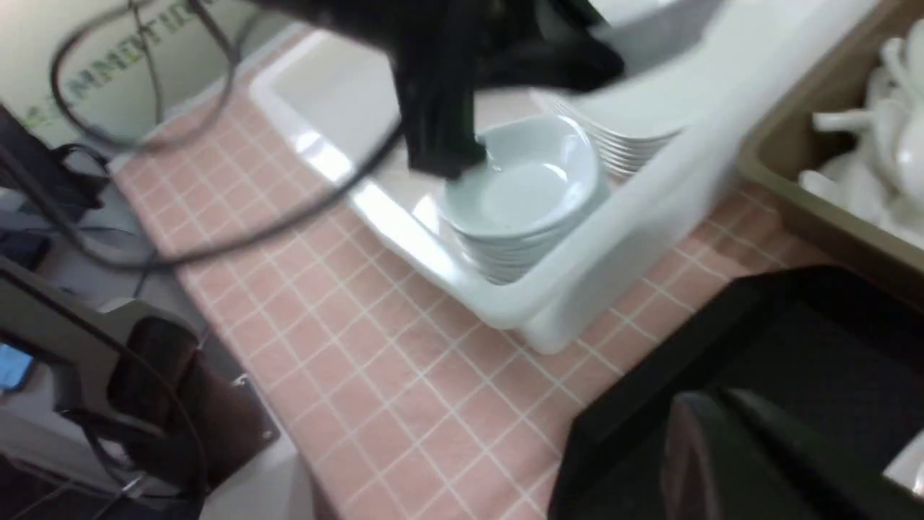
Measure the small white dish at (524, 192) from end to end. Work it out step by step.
Real size ≈ 12.2 cm
Edges: (438, 203), (596, 156)
Size in the image = √((596 - 438)² + (203 - 156)²) = 165 px
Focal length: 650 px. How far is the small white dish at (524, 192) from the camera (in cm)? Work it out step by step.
Distance from the camera = focal length × real size / size in the image = 650 × 12.2 / 165 = 48.1 cm
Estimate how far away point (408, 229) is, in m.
0.464
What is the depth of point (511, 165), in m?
0.516
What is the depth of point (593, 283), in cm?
48.9
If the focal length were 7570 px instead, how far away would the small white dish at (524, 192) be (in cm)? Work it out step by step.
Distance from the camera = focal length × real size / size in the image = 7570 × 12.2 / 165 = 559.7 cm
